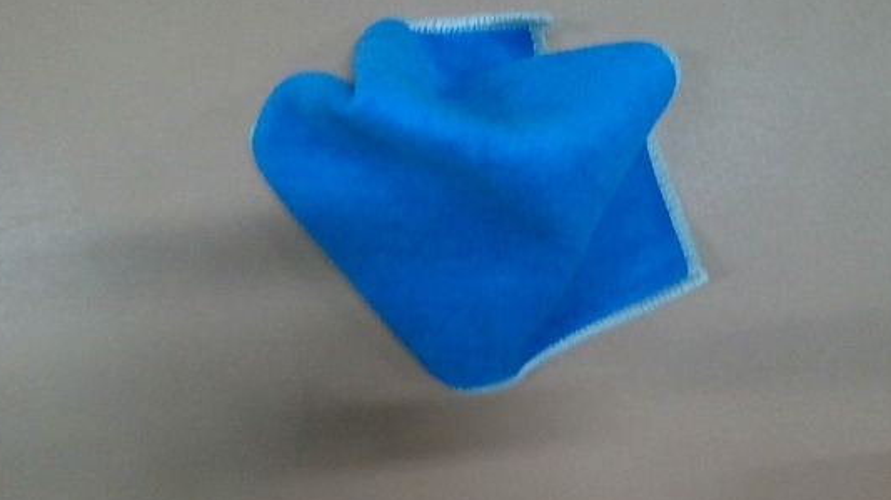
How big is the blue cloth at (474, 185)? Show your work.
Actual span: about 16.1 cm
Opposite edges: (333, 259), (677, 81)
Apparent span = sqrt((677 - 333)^2 + (259 - 81)^2) = 387 px
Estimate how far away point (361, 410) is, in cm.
31.2
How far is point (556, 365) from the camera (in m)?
0.307
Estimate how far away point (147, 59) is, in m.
0.286
